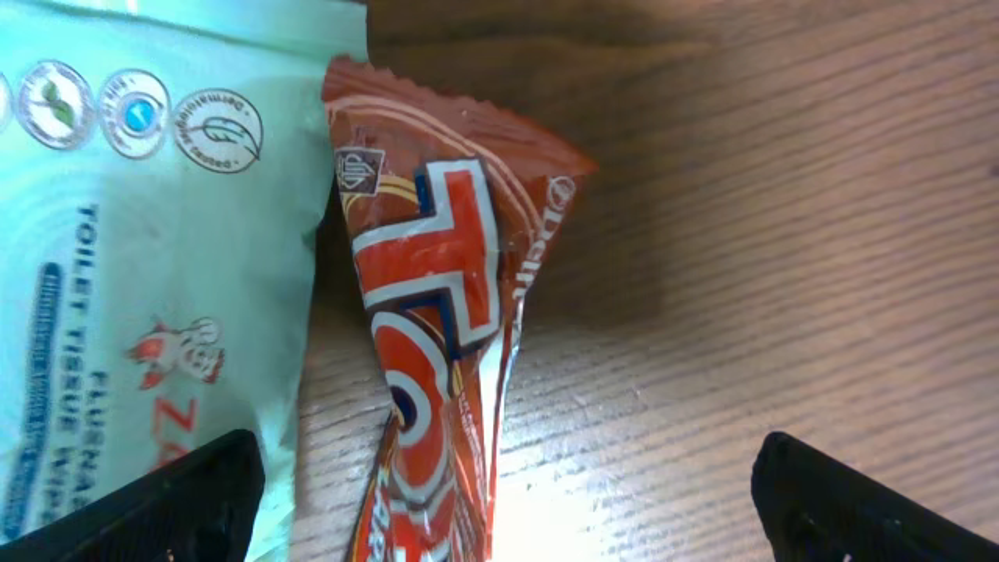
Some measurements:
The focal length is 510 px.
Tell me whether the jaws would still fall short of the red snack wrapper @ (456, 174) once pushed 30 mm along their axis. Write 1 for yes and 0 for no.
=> 0
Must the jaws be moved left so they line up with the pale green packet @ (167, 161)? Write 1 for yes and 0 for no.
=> 1
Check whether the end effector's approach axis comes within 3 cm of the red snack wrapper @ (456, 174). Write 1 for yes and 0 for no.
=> 0
